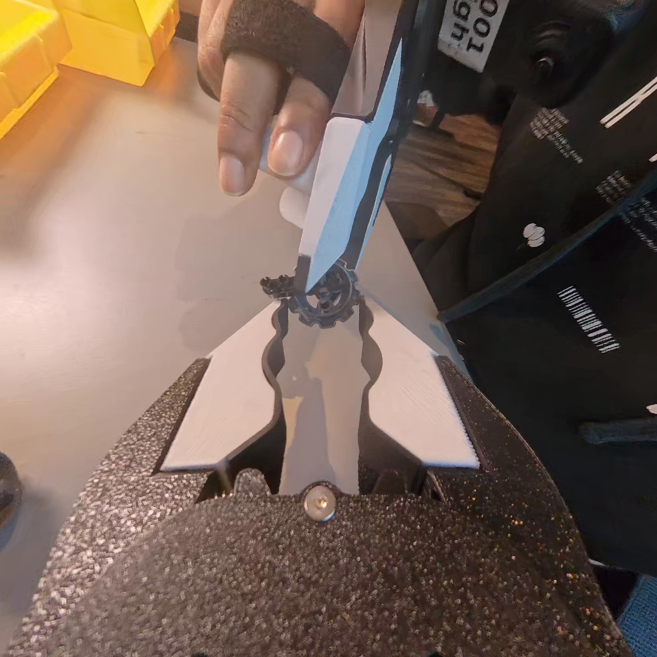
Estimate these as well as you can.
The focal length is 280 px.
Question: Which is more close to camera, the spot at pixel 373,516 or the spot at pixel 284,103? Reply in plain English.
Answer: The spot at pixel 373,516, I think.

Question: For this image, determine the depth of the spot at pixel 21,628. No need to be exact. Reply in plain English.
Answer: 10cm.

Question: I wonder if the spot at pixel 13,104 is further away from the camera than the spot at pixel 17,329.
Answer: yes

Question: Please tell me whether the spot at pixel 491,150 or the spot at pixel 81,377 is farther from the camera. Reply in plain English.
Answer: Probably the spot at pixel 491,150.

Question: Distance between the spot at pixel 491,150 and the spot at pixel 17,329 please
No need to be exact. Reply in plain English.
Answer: Somewhere around 393cm.

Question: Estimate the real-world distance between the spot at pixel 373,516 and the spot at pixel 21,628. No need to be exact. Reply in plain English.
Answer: It comes to 15cm.

